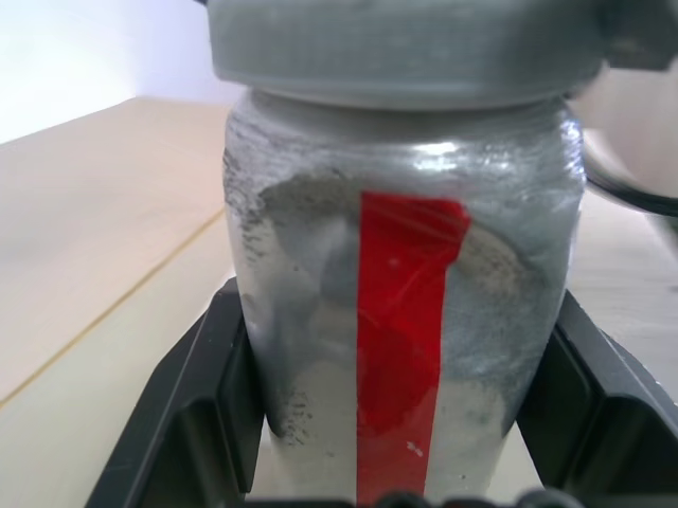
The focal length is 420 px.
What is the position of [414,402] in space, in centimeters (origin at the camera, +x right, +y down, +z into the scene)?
(1.1, 2.2, 6.1)

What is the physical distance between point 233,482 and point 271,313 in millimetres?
30

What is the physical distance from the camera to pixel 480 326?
0.057m

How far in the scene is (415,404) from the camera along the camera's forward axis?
0.062 metres

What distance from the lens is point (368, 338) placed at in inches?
2.27

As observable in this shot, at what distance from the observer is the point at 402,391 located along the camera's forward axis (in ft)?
0.199

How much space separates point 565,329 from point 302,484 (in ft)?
0.180

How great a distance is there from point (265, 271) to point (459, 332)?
0.028 m

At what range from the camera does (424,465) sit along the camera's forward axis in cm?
6.9

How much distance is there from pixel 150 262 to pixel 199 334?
0.297 meters

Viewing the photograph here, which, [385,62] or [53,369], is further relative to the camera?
[53,369]

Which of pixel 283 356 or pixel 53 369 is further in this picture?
pixel 53 369

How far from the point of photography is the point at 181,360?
0.064 metres

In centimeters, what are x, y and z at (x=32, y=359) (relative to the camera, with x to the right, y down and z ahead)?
(-18.8, 6.4, 24.7)

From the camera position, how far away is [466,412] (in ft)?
0.210

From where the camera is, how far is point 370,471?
7.0 centimetres
